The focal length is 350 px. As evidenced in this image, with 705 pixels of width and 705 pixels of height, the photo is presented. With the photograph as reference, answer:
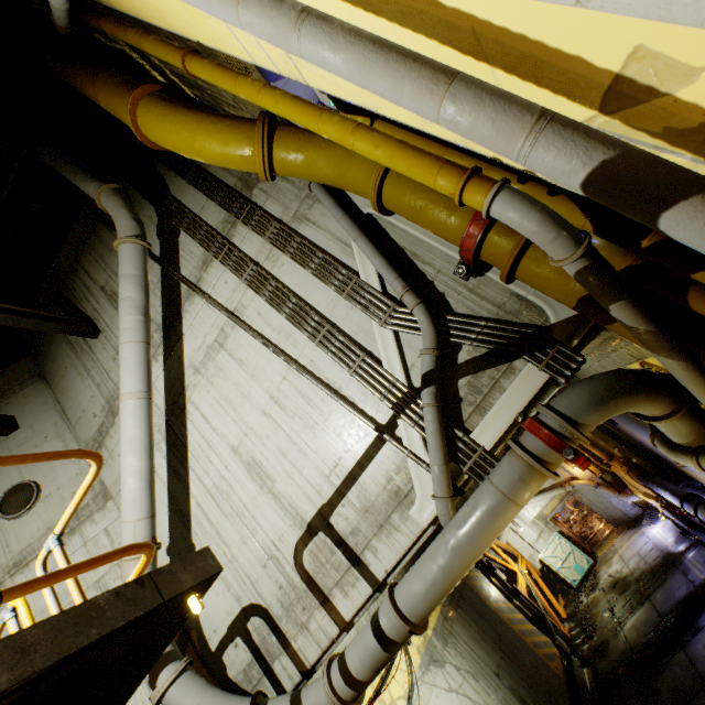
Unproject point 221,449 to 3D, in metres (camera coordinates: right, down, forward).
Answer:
(-2.48, 1.85, 6.70)

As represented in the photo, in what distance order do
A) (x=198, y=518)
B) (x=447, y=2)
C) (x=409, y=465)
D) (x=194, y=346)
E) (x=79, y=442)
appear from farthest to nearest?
(x=79, y=442)
(x=194, y=346)
(x=198, y=518)
(x=409, y=465)
(x=447, y=2)

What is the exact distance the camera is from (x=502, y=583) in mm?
15555

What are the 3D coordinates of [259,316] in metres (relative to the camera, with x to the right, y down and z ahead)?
(-1.78, -0.69, 6.75)

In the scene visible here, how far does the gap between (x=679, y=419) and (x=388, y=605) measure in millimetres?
4177

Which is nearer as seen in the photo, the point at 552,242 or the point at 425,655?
the point at 552,242

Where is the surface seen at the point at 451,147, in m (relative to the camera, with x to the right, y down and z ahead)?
(1.00, -2.07, 3.56)

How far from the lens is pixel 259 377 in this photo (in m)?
6.55

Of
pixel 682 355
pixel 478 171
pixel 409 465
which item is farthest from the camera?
pixel 409 465

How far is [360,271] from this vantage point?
19.1ft

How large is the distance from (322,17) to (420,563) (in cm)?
531

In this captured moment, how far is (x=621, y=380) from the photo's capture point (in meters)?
3.93

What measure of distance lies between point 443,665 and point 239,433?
8465mm

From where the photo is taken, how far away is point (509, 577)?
19.9 metres

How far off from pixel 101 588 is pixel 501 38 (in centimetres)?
980

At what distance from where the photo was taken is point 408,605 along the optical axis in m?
4.36

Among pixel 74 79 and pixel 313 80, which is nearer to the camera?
pixel 313 80

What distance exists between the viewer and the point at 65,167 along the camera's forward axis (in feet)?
25.4

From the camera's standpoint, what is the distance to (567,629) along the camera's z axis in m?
15.3

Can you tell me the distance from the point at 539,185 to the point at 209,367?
630 cm

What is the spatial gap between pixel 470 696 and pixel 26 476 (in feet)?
39.4

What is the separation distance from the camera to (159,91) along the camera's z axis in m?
5.79

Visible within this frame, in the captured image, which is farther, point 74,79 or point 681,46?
point 74,79
